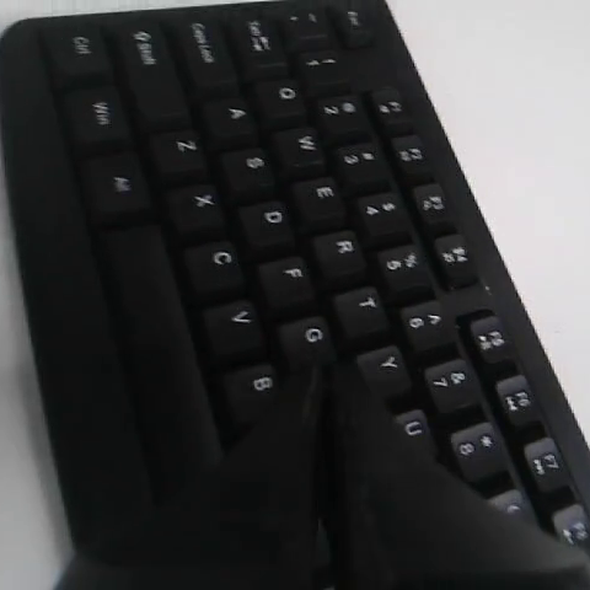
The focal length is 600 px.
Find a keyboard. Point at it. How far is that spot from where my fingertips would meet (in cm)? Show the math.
Where the fingertips would meet: pixel (325, 441), depth ≈ 12.0 cm
Keyboard: pixel (242, 208), depth ≈ 18.4 cm
Forward = object depth - fingertip depth = 18.4 - 12.0 = 6.4 cm
Right of the fingertips ≈ -2.4 cm
Down from the fingertips ≈ -5.3 cm
Straight-line distance = √(forward² + right² + down²) = √(6.4² + (-2.4)² + (-5.3)²) = 8.6 cm
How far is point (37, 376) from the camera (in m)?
0.169
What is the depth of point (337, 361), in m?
0.177
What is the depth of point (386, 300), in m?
0.188
